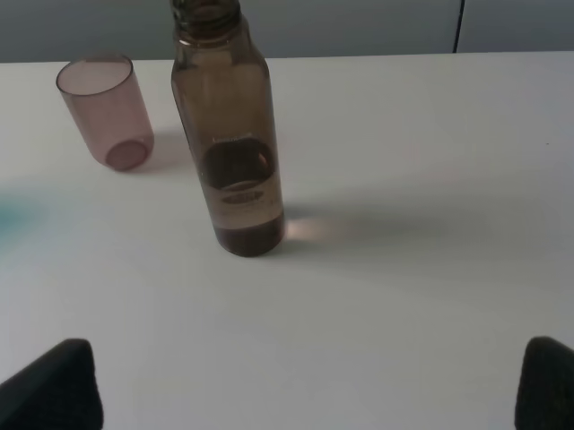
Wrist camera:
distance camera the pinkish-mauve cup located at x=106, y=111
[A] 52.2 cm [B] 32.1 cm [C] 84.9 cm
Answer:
[A]
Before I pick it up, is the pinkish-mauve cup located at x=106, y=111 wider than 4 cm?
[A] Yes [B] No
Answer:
[A]
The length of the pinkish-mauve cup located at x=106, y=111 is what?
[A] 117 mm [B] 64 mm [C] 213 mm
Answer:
[A]
